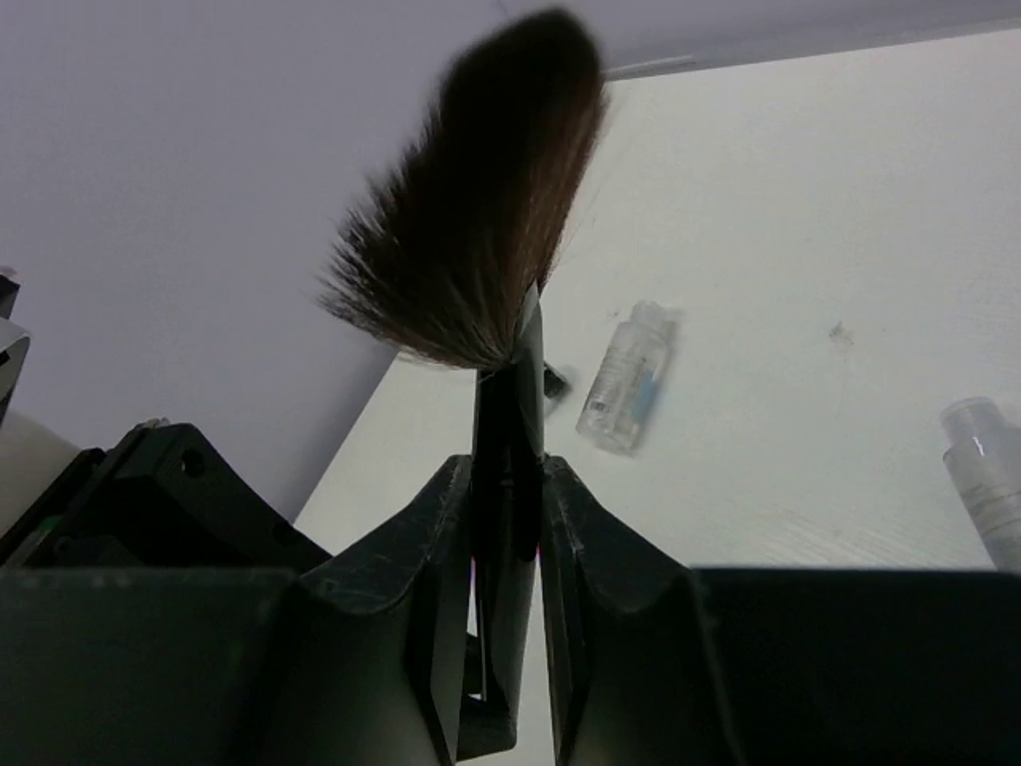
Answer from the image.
[request] Report the depth value at the brush.
[reply] 0.108 metres
[request] Find the distance between the small bottle @ (622, 391) and the brush @ (441, 264).
[reply] 0.381 metres
[request] will need to grip the small bottle @ (622, 391), how wide is it
[reply] 0.046 metres
[request] What does the small bottle @ (622, 391) measure lengthwise?
[reply] 0.122 metres
[request] Distance of the small bottle @ (622, 391) from the lens?
[reply] 0.474 metres
